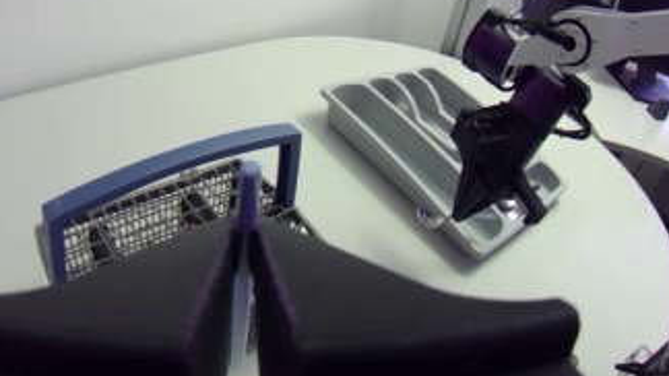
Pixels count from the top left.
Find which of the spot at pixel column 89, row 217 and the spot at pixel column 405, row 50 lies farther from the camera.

The spot at pixel column 405, row 50

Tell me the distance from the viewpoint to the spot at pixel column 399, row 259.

0.581 m

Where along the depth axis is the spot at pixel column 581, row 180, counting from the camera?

0.811 m

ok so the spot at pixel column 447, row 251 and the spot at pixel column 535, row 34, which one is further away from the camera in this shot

The spot at pixel column 447, row 251

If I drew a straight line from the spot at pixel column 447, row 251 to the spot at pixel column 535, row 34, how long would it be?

0.307 m

